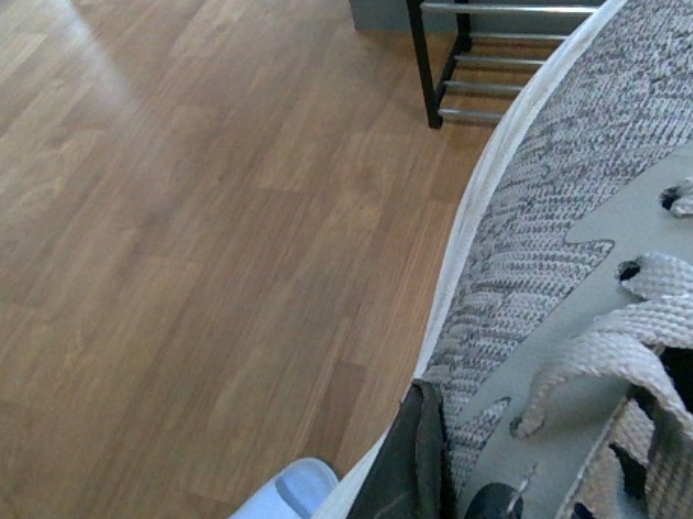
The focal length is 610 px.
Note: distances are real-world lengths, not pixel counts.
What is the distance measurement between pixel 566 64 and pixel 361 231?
2.076ft

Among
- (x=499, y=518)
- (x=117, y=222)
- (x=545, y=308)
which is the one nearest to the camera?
(x=499, y=518)

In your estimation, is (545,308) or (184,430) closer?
(545,308)

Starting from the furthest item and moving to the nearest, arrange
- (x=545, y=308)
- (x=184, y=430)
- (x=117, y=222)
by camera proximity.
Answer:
1. (x=117, y=222)
2. (x=184, y=430)
3. (x=545, y=308)

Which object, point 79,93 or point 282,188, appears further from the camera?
point 79,93

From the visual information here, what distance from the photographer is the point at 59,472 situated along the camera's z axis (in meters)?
0.671

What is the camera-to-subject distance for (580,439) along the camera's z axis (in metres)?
0.066

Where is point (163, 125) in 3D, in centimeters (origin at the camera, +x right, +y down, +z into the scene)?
(-29.3, -21.5, 99.1)

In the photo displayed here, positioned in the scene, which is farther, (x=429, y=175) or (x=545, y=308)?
(x=429, y=175)

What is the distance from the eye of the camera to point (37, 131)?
3.507ft

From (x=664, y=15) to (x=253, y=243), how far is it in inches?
27.68

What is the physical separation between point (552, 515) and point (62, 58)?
1323 millimetres

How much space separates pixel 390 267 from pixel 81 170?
0.554 metres

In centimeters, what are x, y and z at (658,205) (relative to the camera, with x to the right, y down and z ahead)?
(4.8, -0.8, 8.9)

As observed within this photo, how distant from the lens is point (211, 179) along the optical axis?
0.889 m

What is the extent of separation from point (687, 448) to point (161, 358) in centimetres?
71.3

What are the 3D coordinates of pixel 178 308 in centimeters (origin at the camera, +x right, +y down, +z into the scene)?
(-20.9, 6.2, 76.6)

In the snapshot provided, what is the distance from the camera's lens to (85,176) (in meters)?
0.964

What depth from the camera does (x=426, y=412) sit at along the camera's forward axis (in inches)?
3.20

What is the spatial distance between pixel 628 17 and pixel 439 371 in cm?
9.0

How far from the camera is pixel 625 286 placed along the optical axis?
0.257 ft

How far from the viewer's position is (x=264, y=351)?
2.279ft

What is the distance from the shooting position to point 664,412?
0.069 meters
